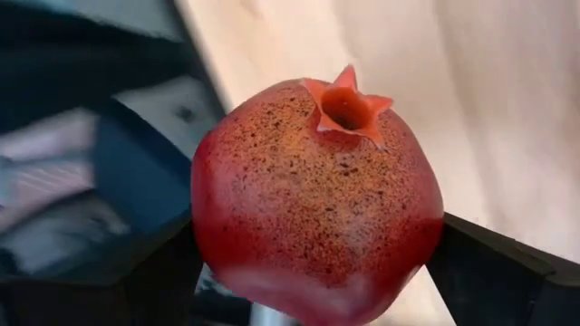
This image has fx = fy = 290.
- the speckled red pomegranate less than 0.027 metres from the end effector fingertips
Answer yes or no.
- no
